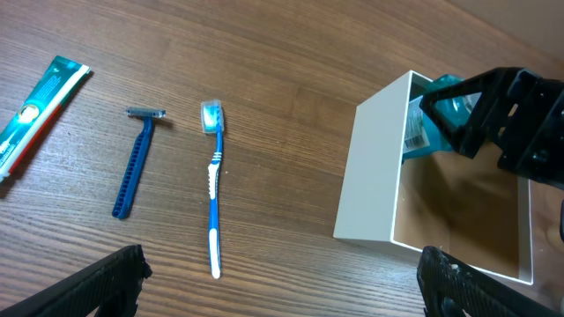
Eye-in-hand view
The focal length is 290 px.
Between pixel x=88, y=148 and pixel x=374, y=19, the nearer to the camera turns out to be pixel x=88, y=148.
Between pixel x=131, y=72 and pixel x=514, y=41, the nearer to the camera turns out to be pixel x=131, y=72.
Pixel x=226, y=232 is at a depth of thirty centimetres.
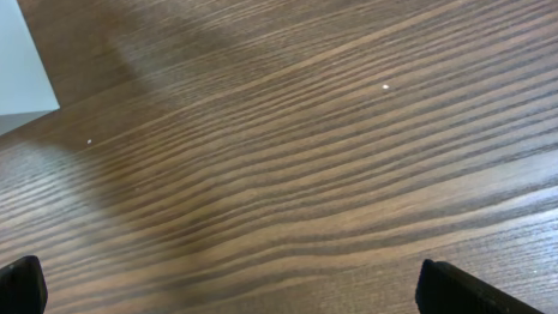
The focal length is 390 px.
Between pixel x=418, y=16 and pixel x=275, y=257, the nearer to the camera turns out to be pixel x=418, y=16.
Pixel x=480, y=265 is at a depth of twenty-seven centimetres.
